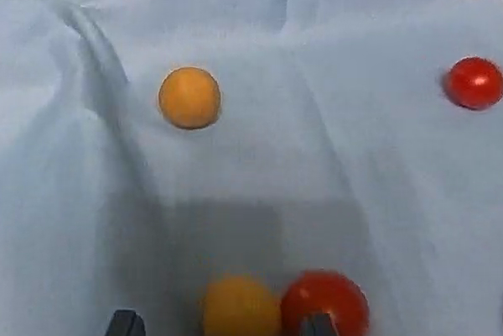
What would you say the width of the tan fruit at x=189, y=96 is, in cm?
=> 2.6cm.
How much is the distance from the red tomato at x=474, y=83 to the tan fruit at x=189, y=96, in cm?
=> 13.4cm.
Camera distance of the tan fruit at x=189, y=96, in cm?
=> 20.5cm.
I want to know how far the red tomato at x=474, y=83 is from the camera. Give it in cm.
=> 22.0cm.
